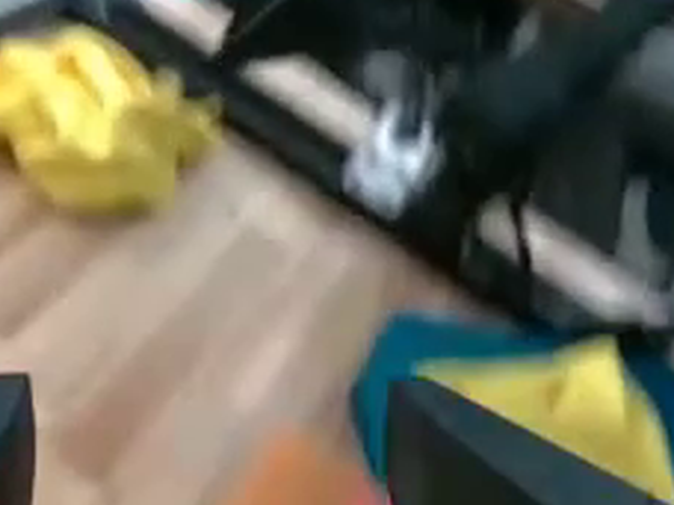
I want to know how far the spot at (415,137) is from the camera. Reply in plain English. Roughly 91.8 cm from the viewpoint.
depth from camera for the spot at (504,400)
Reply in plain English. Approximately 60.5 cm.
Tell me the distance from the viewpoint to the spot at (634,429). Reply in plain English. Estimated at 59.2 cm.
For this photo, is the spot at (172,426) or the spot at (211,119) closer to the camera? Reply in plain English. The spot at (172,426), by the look of it.
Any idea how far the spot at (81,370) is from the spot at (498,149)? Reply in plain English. Roughly 35.2 cm.
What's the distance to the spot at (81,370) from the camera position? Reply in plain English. 54.6 cm or so.
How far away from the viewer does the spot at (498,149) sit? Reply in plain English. I'd say 73.3 cm.
